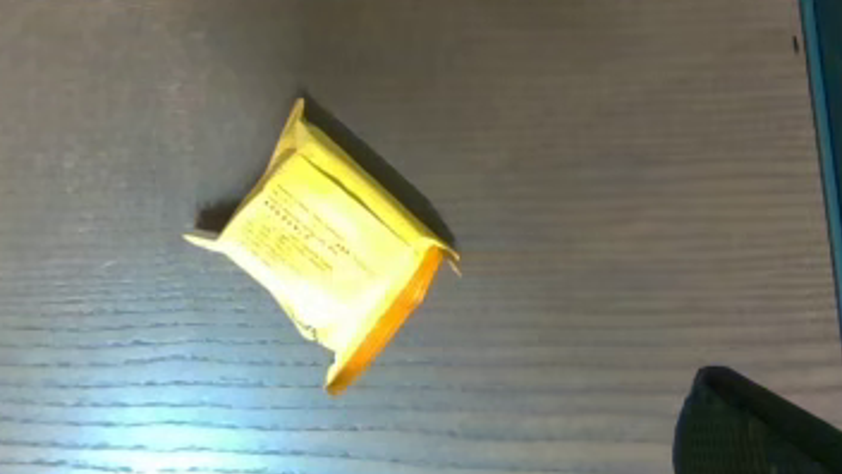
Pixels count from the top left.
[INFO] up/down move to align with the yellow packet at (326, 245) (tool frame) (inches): 2.6 down
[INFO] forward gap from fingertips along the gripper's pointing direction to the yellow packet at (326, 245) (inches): 5.1
